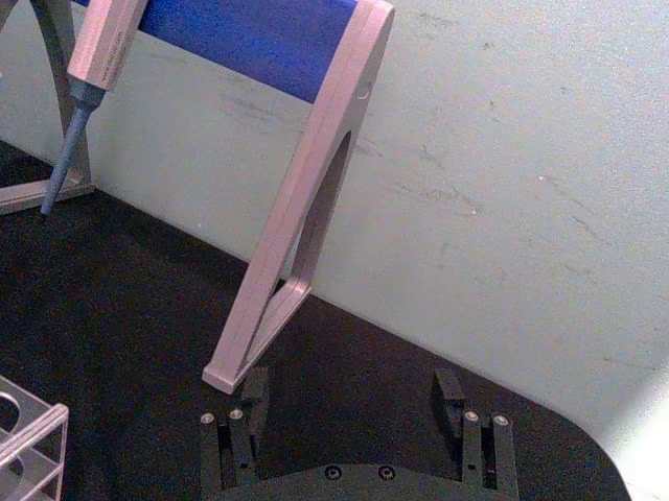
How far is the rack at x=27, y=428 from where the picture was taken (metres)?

~0.158 metres

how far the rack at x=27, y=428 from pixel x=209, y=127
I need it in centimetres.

~33.7 centimetres

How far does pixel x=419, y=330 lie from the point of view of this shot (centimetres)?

~43.7 centimetres

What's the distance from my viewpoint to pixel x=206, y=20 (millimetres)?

~270 millimetres

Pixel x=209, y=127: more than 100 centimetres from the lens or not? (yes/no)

no

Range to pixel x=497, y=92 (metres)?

~0.344 metres

